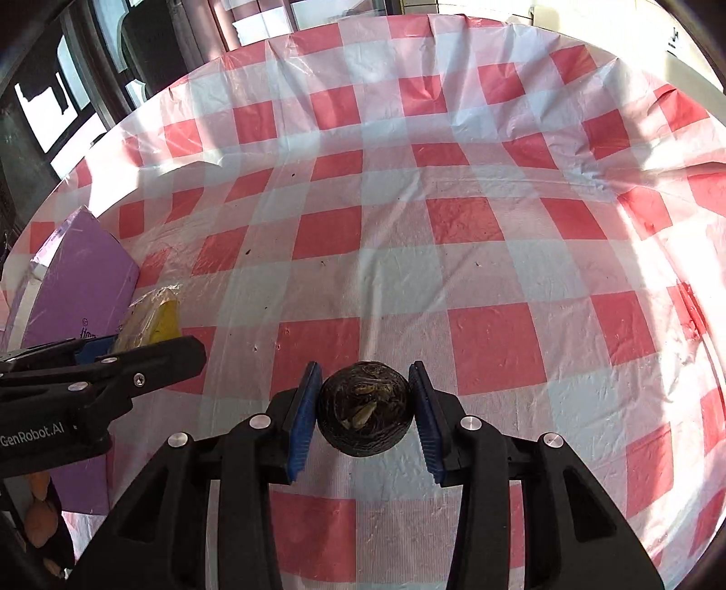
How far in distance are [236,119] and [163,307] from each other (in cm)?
30.6

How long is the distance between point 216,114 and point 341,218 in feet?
0.814

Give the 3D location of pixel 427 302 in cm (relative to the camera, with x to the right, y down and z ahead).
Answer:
(4.0, 0.0, 17.7)

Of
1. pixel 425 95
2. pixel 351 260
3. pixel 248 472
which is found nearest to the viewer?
pixel 248 472

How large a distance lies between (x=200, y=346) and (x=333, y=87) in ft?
1.070

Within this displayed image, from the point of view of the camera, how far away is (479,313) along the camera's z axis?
167 millimetres

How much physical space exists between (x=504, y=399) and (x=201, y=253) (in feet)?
0.950

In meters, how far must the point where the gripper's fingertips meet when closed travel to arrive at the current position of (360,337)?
0.045

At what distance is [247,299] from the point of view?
0.204 meters

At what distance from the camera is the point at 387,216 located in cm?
22.5

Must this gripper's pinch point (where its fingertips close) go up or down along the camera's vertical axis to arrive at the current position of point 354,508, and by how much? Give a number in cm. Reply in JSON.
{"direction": "down", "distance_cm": 7.3}

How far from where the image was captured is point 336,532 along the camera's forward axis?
0.367ft

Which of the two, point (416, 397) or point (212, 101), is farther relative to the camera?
point (212, 101)

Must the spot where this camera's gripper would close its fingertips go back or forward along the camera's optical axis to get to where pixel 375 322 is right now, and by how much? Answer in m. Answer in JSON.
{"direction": "forward", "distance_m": 0.047}

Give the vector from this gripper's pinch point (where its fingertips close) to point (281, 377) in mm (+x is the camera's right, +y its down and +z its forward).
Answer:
(-53, 11, 37)

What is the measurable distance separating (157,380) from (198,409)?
9.7 centimetres

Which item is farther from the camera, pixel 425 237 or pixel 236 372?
pixel 425 237

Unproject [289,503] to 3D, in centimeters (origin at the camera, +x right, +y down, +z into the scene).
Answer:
(-4.2, 11.4, 12.4)

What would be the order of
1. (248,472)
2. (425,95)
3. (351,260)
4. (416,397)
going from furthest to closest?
(425,95) → (351,260) → (416,397) → (248,472)

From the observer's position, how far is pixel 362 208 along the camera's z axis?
23.6 centimetres

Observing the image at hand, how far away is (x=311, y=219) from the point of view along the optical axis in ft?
0.787

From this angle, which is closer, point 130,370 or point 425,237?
point 130,370

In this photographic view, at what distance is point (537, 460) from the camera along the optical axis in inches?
2.43

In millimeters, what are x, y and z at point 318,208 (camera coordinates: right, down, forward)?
(-43, -87, 248)

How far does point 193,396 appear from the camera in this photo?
0.167m

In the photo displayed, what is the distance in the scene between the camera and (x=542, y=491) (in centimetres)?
5.1

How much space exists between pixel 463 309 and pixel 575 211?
167 millimetres
